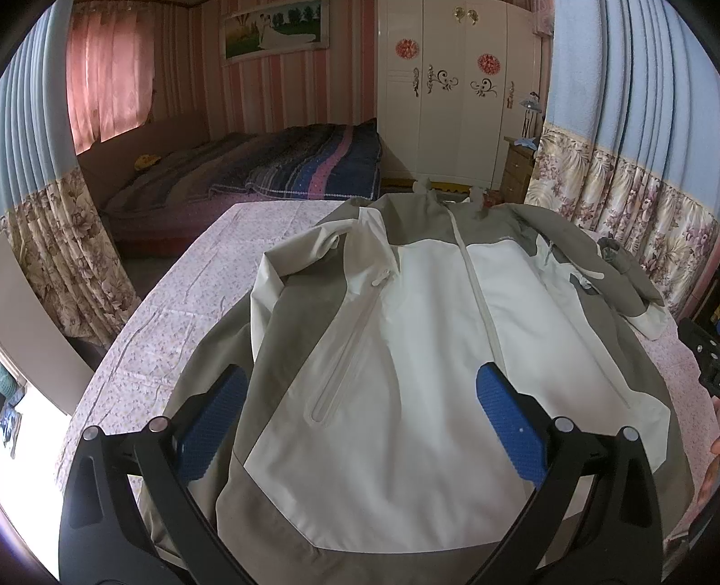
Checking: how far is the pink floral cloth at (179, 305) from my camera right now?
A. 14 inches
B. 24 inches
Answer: A
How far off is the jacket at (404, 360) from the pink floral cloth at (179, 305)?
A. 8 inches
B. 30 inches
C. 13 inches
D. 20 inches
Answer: C
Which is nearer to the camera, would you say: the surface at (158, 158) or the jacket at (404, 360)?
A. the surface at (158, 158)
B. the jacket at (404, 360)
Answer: B
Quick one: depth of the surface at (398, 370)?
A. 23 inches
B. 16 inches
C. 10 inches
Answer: C
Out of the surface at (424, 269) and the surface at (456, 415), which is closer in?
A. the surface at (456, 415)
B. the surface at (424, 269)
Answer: A
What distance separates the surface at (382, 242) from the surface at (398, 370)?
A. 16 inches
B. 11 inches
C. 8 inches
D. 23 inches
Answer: C
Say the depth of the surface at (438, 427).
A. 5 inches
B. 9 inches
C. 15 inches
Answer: B
